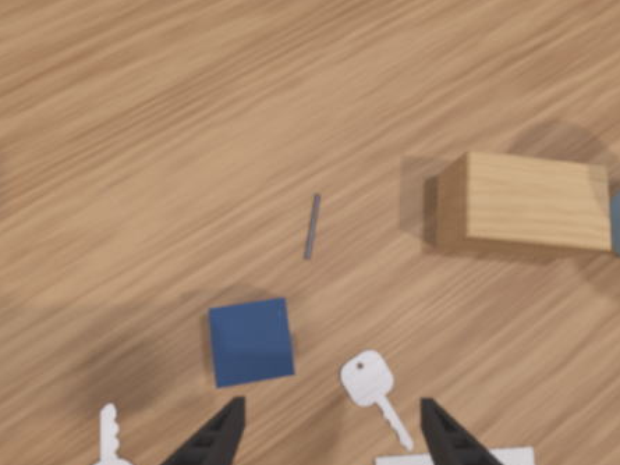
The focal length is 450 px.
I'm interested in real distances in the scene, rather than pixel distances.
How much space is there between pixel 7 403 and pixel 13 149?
13.0cm

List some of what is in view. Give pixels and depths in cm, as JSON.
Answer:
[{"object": "block", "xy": [251, 343], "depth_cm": 20.8}, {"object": "key", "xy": [372, 387], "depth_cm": 24.0}]

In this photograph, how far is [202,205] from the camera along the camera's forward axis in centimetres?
25.2

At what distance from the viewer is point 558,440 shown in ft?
0.806

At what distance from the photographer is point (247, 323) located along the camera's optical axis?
209 millimetres

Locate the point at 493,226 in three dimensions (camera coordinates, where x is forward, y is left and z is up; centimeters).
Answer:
(21.5, -9.0, 0.3)

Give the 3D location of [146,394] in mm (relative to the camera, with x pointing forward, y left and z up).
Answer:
(235, 82, -82)

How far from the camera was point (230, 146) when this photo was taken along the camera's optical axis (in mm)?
258

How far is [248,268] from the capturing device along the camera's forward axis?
24.8 cm

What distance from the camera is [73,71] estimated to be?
25.9 cm

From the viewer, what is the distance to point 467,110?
273mm

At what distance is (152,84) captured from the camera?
26.1 centimetres

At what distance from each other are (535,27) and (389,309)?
0.211m

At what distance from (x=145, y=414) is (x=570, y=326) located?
0.238 metres
